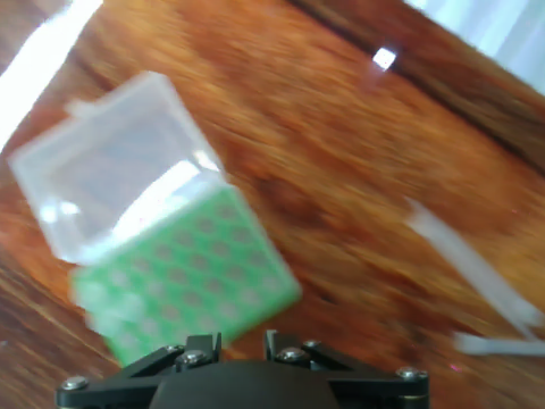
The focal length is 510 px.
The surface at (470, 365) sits 47.7 cm from the camera.
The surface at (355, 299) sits 47.5 cm from the camera.
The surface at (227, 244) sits 33.8 cm from the camera.
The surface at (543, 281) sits 48.2 cm from the camera.
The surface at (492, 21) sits 48.9 cm from the camera.
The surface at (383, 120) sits 48.0 cm from the camera.
